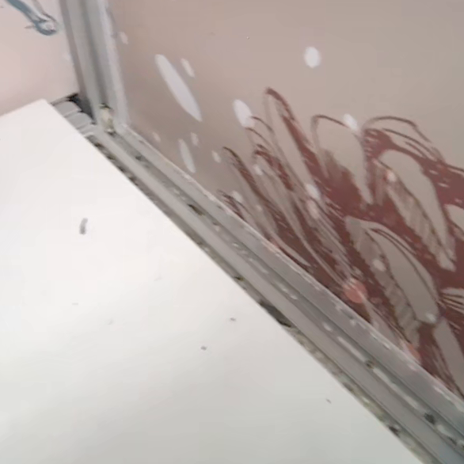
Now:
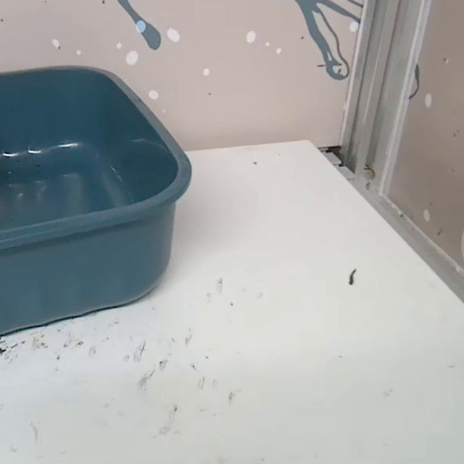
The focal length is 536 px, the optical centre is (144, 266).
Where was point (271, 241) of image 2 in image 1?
[14, 215]
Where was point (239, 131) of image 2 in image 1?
out of view
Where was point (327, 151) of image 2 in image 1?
[63, 103]
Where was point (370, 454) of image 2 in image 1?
[99, 377]
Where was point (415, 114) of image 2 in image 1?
[120, 51]
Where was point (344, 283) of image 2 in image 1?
[77, 233]
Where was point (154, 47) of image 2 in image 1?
out of view
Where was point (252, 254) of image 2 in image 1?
out of view
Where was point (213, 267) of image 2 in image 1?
out of view
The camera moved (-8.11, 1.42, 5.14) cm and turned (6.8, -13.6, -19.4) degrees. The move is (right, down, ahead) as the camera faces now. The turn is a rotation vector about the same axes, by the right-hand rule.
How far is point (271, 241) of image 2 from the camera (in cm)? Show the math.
Match in image 1: (14, 215)
Lens distortion: small
Without the rotation = (14, 215) rotated by (-6.8, 13.6, 19.4) degrees = (155, 260)
Disparity in x = 155 - 271 = -116 px
Pixels from centre = 155 - 144 = 11 px
Depth = (focal length * move right - pixels from centre * move ahead) / disparity = (536 * (-8.11) - 11 * 5.14) / (-116) = (-4346.96 - 56.54) / (-116) = -4403.5 / (-116) = 38.0 cm
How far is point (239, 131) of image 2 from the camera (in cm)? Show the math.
Match in image 1: out of view, so can't triangulate
Estimated depth: about 51.1 cm
